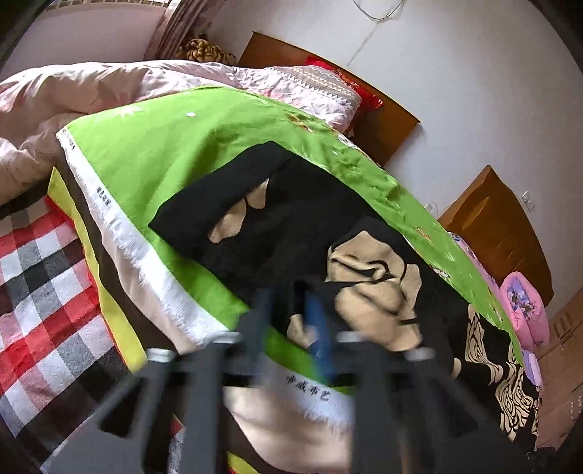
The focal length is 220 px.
Pixel (391, 215) is more remote from the camera than pixel (263, 284) by 17 centimeters.
Of pixel (279, 335) and pixel (294, 67), the camera is farther from pixel (294, 67).
The depth of pixel (281, 47) is 128 centimeters.
The Euclidean distance from pixel (294, 67) to pixel (166, 305) measures 151 centimeters.
Looking through the camera, pixel (166, 305) is about 11 centimeters away.
Seen from the camera, pixel (474, 156) lies at a depth of 115 centimeters.
From pixel (391, 215) to pixel (474, 156) it is 160 centimeters.
Taking depth into account, pixel (281, 47) and pixel (279, 335) are 196 centimeters apart.
